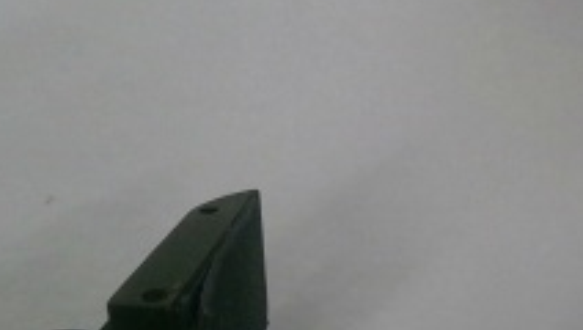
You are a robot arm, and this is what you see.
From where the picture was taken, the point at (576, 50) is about 207 millimetres away.
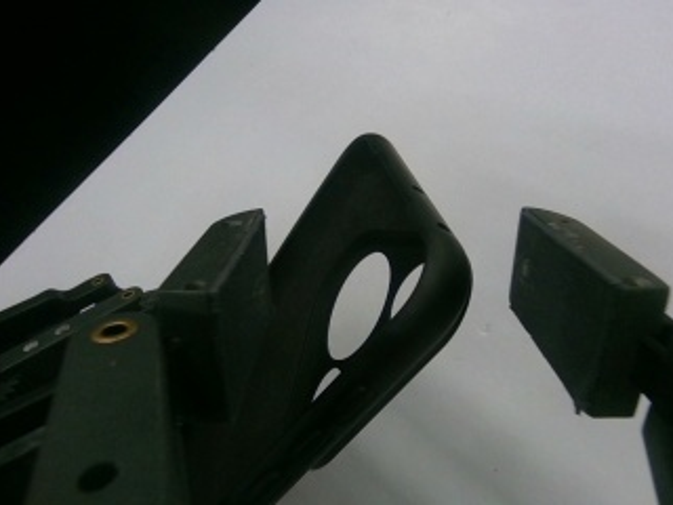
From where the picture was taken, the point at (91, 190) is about 443 millimetres away.
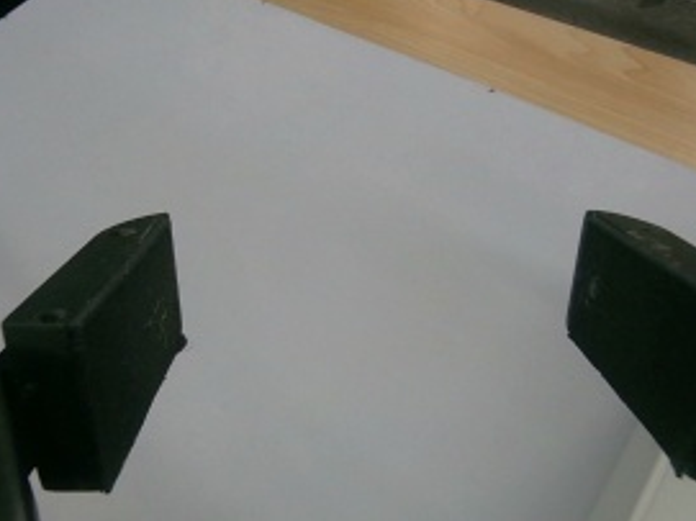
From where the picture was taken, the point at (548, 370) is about 257 millimetres away.
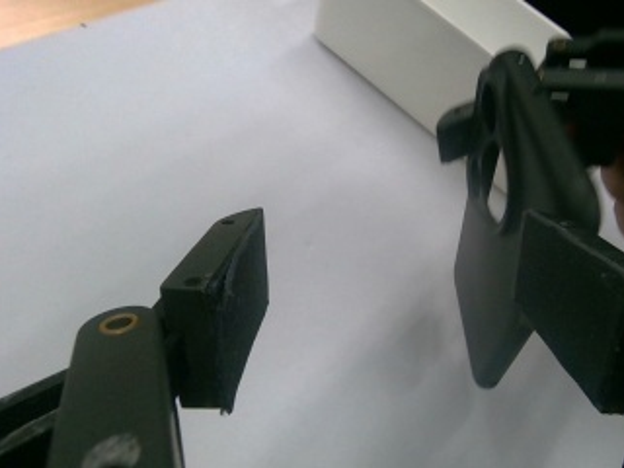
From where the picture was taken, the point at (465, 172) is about 352 millimetres away.
